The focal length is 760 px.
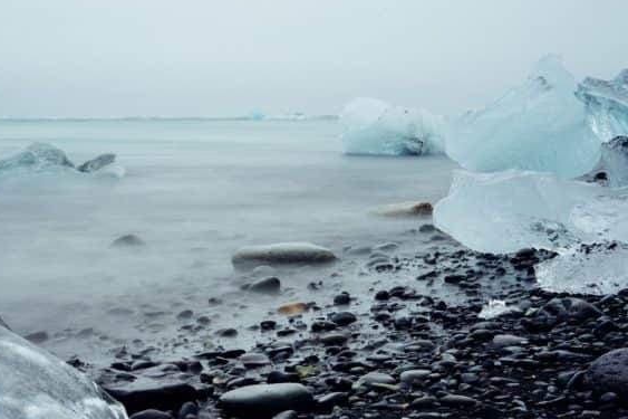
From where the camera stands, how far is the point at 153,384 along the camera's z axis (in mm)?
2901

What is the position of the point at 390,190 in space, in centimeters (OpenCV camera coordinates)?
(106, -26, 1122)

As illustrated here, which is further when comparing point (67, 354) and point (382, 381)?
point (67, 354)

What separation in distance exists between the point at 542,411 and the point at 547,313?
4.51ft

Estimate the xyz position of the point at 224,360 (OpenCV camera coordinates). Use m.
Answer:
(-0.42, 0.70, 3.49)

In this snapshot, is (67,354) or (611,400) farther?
(67,354)

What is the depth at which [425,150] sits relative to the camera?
1676 centimetres

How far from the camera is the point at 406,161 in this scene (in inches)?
632

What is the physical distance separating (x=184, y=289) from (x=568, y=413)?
3.02m

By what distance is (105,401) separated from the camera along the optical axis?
8.40ft

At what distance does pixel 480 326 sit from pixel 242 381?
4.46 feet

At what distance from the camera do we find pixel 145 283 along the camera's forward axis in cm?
541

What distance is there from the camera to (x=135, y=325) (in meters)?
4.31

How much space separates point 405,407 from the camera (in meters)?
2.83

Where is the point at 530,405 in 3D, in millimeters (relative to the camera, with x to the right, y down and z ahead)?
(747, 692, 2811)

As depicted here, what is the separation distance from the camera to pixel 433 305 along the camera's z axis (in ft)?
14.6

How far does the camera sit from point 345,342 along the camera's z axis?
12.3ft

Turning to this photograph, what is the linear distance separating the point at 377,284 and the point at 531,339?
1.60 metres

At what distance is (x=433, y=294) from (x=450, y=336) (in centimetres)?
103

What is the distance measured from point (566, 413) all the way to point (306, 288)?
2471 millimetres
